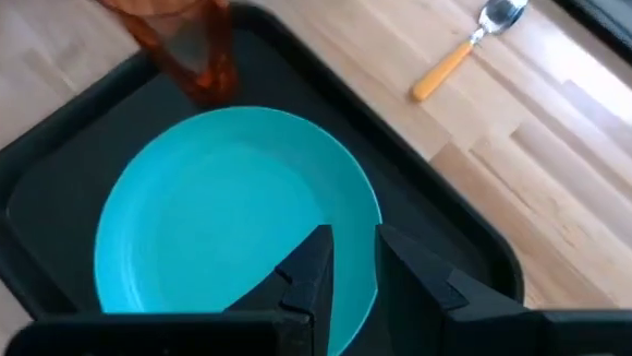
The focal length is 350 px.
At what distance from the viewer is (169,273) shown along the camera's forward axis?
334mm

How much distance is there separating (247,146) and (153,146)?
87mm

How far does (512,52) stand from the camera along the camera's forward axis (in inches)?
16.39

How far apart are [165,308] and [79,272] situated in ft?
0.302

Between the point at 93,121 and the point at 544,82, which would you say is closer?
the point at 93,121

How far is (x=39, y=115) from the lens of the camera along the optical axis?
0.370 m

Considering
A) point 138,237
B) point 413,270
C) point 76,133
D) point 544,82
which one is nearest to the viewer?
point 413,270

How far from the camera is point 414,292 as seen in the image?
0.236ft

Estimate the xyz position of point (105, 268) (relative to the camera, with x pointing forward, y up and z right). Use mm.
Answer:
(307, -78, -183)

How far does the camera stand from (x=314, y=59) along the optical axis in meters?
0.377

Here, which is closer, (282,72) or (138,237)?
(138,237)

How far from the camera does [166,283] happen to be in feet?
1.088

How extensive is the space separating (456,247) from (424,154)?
0.103 m

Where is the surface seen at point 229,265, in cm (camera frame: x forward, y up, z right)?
(34.0, -8.4, -8.3)

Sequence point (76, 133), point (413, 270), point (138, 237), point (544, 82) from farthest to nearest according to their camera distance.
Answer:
point (544, 82) → point (76, 133) → point (138, 237) → point (413, 270)

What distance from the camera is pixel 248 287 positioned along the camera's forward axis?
1.102 ft

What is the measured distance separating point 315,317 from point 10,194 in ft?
1.362

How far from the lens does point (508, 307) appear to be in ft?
0.195

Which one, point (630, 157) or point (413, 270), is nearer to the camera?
point (413, 270)

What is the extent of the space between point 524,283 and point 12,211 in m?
0.516

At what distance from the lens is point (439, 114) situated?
0.394 metres

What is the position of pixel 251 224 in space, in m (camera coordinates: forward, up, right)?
(0.349, -0.046, -0.063)

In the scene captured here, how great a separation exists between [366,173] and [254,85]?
155 millimetres
